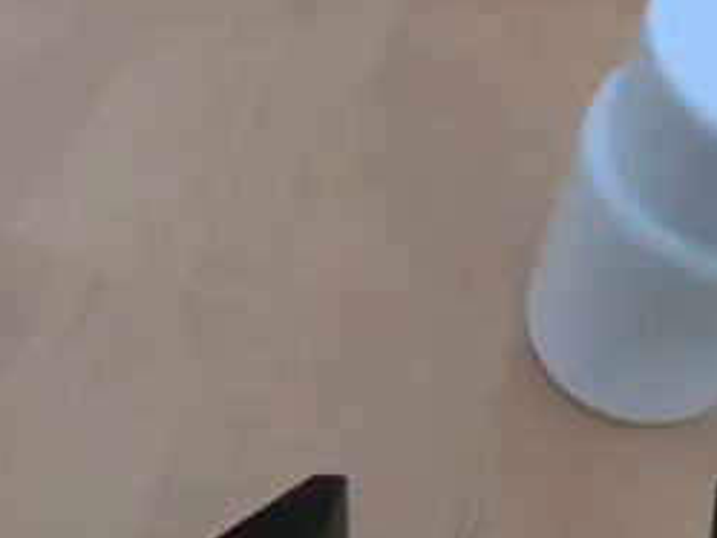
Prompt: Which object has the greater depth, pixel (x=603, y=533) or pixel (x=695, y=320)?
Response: pixel (x=603, y=533)

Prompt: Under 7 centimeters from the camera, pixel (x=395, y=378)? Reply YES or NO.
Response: NO

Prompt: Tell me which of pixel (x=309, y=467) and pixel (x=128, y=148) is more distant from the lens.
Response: pixel (x=128, y=148)

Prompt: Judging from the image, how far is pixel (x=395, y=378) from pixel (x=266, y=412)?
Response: 2.2 centimeters

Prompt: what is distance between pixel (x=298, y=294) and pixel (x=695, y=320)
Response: 7.0 centimeters

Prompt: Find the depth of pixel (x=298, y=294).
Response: 16.5 centimeters

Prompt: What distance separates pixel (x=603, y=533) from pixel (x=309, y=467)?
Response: 4.8 centimeters

